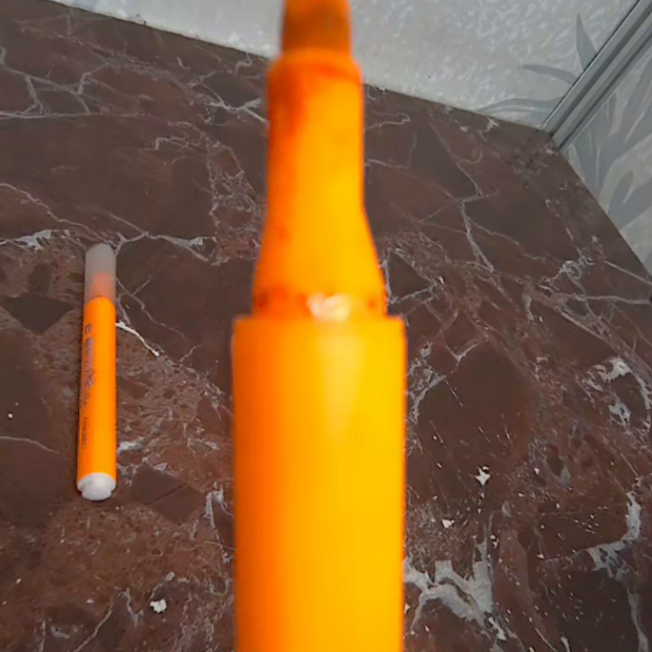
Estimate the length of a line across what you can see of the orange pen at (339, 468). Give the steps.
Actual size ≈ 1.5 cm
Endpoints: (234, 468), (405, 468)
Size in pixels = 405 - 234 = 171 px
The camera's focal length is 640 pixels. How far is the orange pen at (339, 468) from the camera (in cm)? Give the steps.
Distance from the camera = focal length * actual size / size in pixels = 640 * 1.5 / 171 = 5.6 cm
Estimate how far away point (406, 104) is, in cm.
65.3
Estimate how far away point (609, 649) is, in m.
0.37
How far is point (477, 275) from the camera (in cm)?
53.4
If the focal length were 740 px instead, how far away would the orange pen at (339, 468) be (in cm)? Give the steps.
Distance from the camera = focal length * actual size / size in pixels = 740 * 1.5 / 171 = 6.5 cm
